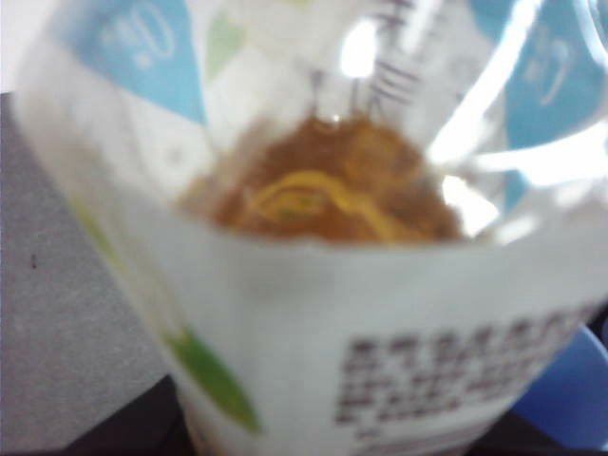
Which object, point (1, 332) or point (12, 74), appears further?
point (12, 74)

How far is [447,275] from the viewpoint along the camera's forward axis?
0.833 feet

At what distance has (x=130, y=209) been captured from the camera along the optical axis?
26.0 cm

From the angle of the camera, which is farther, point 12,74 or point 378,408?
point 12,74

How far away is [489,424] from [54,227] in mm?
414

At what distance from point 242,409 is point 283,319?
11.6cm

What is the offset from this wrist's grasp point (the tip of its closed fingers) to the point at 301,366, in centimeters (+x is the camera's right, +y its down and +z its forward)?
(-0.6, 4.2, 10.1)

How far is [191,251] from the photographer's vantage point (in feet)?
0.85

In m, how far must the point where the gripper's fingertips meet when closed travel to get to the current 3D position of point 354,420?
0.04

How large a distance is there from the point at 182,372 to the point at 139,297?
0.213 ft

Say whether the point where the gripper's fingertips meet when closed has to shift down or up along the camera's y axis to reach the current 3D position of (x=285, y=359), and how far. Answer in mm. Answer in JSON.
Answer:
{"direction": "down", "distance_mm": 40}

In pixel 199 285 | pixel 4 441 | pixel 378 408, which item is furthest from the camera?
pixel 4 441

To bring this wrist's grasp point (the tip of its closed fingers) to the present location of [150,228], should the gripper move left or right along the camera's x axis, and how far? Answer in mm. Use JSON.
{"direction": "left", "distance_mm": 95}

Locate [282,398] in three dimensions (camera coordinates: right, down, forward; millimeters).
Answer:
(-10, 59, 151)

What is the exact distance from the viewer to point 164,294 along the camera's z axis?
244 mm

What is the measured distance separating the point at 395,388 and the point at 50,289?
0.34m

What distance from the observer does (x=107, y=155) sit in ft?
0.94

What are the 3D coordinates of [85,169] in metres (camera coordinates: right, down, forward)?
(-0.143, -0.037, 0.275)

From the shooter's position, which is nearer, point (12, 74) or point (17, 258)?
point (17, 258)

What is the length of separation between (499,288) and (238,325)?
0.505ft

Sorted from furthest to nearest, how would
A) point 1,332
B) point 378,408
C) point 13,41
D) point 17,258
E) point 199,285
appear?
1. point 13,41
2. point 17,258
3. point 1,332
4. point 199,285
5. point 378,408

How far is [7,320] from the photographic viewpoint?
0.33 metres

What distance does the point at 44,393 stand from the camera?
0.29 m

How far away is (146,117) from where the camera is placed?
30.8 centimetres

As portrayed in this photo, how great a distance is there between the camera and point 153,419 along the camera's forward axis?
0.248ft

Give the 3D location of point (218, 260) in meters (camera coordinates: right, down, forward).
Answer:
(-0.056, 0.020, 0.262)

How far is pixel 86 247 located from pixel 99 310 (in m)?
0.07
